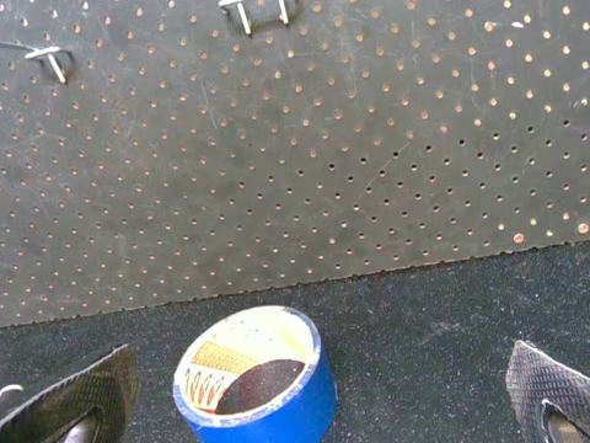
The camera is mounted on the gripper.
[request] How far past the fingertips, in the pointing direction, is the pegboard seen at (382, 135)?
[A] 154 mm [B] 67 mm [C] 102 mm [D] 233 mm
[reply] D
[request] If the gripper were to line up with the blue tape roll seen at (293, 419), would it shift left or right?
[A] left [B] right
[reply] A
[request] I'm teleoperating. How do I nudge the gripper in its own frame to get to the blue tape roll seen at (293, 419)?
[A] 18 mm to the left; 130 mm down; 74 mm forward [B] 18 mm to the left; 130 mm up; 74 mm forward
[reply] A
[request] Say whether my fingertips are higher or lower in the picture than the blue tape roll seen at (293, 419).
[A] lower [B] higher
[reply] B
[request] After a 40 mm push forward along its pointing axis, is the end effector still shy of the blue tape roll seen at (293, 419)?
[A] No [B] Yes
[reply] B
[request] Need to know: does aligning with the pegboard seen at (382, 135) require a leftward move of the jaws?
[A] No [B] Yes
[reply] A
